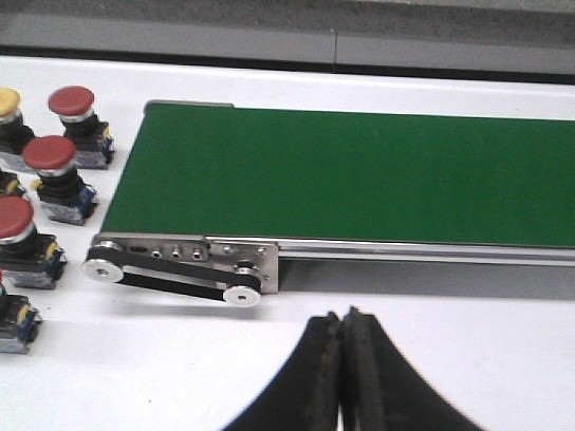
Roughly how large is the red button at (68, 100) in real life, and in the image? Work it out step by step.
True size ≈ 3.7 cm
Edges: (49, 100), (93, 100)
Size in the image = 93 - 49 = 44 px
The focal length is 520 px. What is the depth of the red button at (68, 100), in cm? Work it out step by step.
Distance = focal length × true size / size in the image = 520 × 3.7 / 44 = 43.7 cm
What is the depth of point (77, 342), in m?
0.392
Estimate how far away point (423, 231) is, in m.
0.387
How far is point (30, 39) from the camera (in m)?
0.609
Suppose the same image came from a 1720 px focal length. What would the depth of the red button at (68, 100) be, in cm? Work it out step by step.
Distance = focal length × true size / size in the image = 1720 × 3.7 / 44 = 144.6 cm
